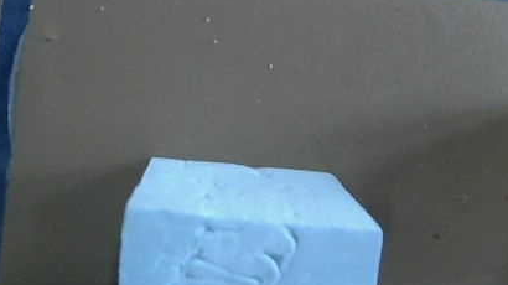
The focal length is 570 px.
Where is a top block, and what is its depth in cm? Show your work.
Pixel: (250, 265)
Endpoints: (121, 264), (377, 276)
Size in pixels = sqrt((377 - 121)^2 + (276 - 264)^2) = 256 px
Physical size: about 6.0 cm
Distance = focal length * physical size / size in pixels = 570 * 6.0 / 256 = 13.4 cm
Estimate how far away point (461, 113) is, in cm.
19.2
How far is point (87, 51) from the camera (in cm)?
18.7
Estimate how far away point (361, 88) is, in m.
0.191
